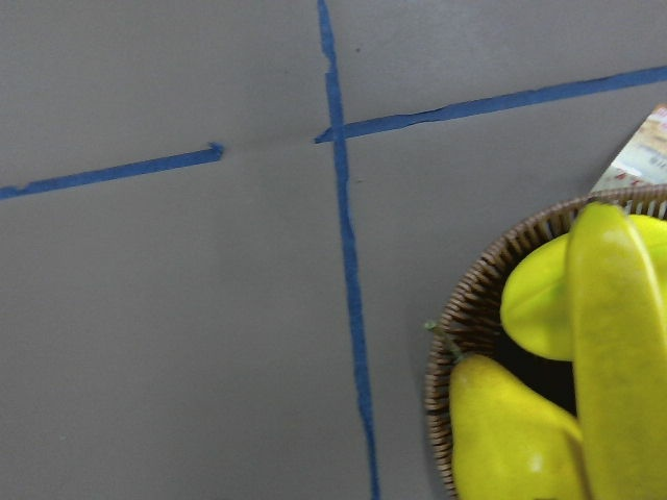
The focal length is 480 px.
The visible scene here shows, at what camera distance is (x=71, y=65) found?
1.294ft

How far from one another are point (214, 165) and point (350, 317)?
153 millimetres

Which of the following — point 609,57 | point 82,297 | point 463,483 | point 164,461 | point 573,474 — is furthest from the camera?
point 82,297

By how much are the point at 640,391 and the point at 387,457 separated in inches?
6.85

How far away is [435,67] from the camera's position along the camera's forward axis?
33.6cm

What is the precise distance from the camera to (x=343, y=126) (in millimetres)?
345

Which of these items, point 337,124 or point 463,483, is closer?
point 463,483

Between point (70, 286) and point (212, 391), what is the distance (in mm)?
142

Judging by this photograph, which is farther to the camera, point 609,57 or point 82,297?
point 82,297

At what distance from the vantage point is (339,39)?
1.152 ft

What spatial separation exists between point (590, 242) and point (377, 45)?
0.211 m

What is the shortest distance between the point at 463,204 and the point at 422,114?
0.229 feet

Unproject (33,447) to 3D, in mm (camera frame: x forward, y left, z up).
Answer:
(371, 233, -154)

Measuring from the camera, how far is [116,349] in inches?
14.37

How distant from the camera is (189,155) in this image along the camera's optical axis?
0.367 m

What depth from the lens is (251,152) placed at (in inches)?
14.05

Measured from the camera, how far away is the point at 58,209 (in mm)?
385

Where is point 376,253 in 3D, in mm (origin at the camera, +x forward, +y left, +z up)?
(333, -29, -4)

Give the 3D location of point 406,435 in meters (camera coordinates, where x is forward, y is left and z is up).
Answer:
(0.319, -0.048, -0.124)

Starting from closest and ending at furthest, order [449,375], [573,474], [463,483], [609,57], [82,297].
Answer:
1. [573,474]
2. [463,483]
3. [449,375]
4. [609,57]
5. [82,297]

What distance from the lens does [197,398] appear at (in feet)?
1.147

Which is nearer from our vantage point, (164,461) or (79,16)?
(164,461)

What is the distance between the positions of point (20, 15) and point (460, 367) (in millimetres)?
454
